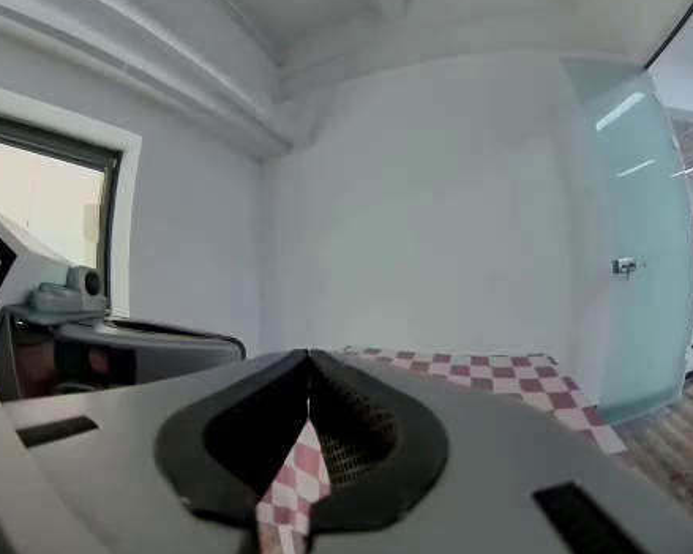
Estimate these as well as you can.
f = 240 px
[request] What's the depth of the point at (411, 243) in this frame? (in feet) Answer in a sentence.
[reply] Measured from the camera, the point at (411, 243) is 4.9 feet away.
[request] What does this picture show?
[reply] A gripper with black fingers is in front of a red and white checkered surface in a white-walled room, with a window and some grey equipment on the left and a frosted glass door on the right.
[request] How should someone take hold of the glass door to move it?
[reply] By its metal handle
[request] Give me the depth of the table at (496, 373). (in feet) Answer in a sentence.
[reply] Along the camera's viewing axis, the table at (496, 373) is 2.4 feet out.
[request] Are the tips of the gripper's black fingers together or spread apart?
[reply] Together, or nearly touching
[request] what depth is the point at (403, 109) at
(in feet) Answer in a sentence.
[reply] The depth of the point at (403, 109) is 4.6 feet.
[request] Hey, which is nearer the camera, the point at (281, 48) or the point at (509, 327)? Answer in a sentence.
[reply] Between the point at (281, 48) and the point at (509, 327), the one that comes first in depth is the point at (509, 327).
